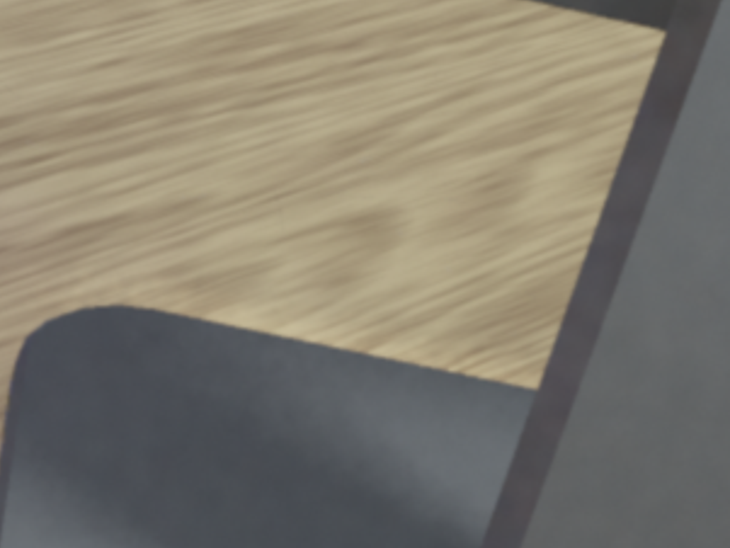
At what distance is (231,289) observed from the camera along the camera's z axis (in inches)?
25.90

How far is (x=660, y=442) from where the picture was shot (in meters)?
0.505

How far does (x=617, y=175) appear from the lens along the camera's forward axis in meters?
0.503

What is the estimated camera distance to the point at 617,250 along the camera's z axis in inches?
19.39

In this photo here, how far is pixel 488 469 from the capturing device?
0.612m

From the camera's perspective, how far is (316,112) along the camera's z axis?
2.382 ft
